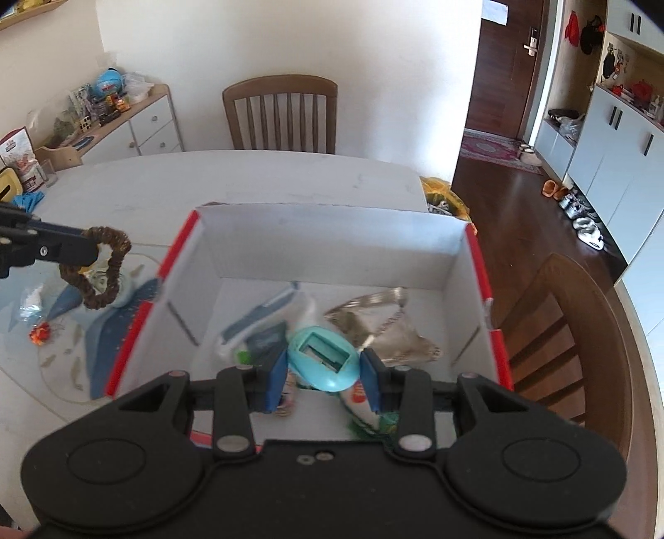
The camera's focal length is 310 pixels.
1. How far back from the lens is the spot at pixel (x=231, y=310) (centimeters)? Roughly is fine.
Approx. 35 cm.
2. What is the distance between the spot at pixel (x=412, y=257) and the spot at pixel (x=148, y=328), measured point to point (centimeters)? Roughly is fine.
Approx. 26 cm.
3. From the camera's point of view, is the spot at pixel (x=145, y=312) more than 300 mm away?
No.
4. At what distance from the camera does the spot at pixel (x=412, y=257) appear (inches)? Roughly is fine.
Approx. 13 in.
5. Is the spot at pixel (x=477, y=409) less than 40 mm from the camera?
No.
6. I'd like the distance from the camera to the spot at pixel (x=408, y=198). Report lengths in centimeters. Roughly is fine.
Approx. 48 cm.
